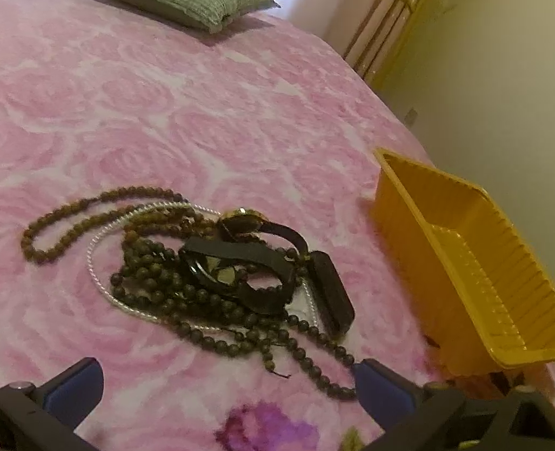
how much behind point <149, 374> is point <439, 235>
I need it in centimeters. A rough figure will do. 29 cm
Is the yellow tray located at <474, 268> at less than 90 cm from the camera? True or false? true
In this image, which is closer: point <488, 328> or point <474, 167>? point <488, 328>
If you measured straight from point <400, 37> to the yellow tray located at <474, 268> with a ruler, what would you get in centimeters? A rough figure will do. 183 cm
Point <439, 235> from point <175, 247>, distance in centimeters? A rough figure will do. 34 cm
